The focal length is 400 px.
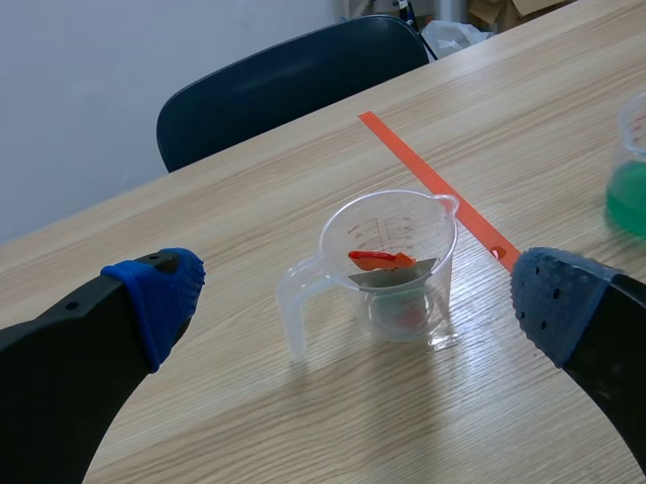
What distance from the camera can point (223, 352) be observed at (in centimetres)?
34.2

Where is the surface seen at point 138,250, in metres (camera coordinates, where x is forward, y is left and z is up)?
(0.475, 0.226, -0.001)

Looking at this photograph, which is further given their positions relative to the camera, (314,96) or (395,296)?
(314,96)

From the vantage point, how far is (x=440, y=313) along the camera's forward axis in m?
0.289

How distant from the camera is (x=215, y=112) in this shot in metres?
0.607

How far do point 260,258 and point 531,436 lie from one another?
27.7cm

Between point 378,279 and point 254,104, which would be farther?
point 254,104

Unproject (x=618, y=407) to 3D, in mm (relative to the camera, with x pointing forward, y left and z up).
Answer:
(80, -59, -32)

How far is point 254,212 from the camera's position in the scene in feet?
1.525

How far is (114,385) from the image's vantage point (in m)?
0.082

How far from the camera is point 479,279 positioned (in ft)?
1.060

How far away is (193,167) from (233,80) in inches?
6.17

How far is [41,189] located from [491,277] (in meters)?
0.737

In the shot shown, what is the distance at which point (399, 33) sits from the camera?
2.009ft

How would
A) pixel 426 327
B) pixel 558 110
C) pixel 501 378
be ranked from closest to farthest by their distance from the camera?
pixel 501 378 < pixel 426 327 < pixel 558 110

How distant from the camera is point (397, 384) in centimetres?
28.3

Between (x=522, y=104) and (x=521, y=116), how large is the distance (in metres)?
0.026

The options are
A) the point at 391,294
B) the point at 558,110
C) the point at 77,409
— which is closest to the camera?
the point at 77,409

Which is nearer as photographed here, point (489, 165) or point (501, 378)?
point (501, 378)

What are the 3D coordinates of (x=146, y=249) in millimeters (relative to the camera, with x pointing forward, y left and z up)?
(472, 214, 0)

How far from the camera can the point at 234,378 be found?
0.321 m

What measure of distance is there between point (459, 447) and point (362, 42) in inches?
23.09

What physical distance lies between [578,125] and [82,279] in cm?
58.3
